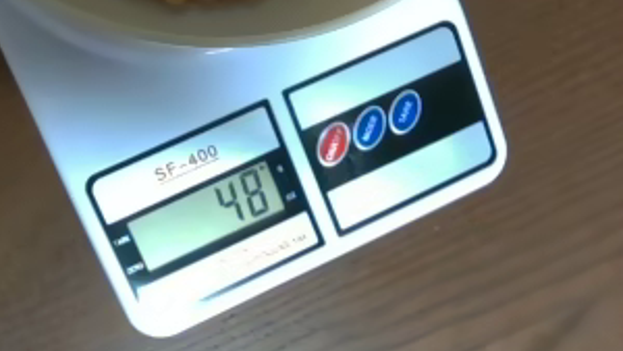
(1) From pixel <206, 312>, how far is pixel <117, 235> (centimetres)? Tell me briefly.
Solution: The estimated distance from pixel <117, 235> to pixel <206, 312> is 4.1 centimetres.
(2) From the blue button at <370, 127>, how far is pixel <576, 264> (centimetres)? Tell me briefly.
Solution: The estimated distance from pixel <576, 264> to the blue button at <370, 127> is 11.0 centimetres.
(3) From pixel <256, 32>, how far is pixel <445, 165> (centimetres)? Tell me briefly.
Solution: The estimated distance from pixel <445, 165> to pixel <256, 32> is 11.7 centimetres.
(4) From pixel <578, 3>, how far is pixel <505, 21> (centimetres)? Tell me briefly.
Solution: The estimated distance from pixel <505, 21> to pixel <578, 3> is 3.3 centimetres.
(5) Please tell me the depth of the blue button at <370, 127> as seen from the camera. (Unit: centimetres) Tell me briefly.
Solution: The distance between the lens and the blue button at <370, 127> is 24.4 centimetres.
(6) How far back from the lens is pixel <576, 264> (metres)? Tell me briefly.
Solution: Seen from the camera, pixel <576, 264> lies at a depth of 0.287 metres.
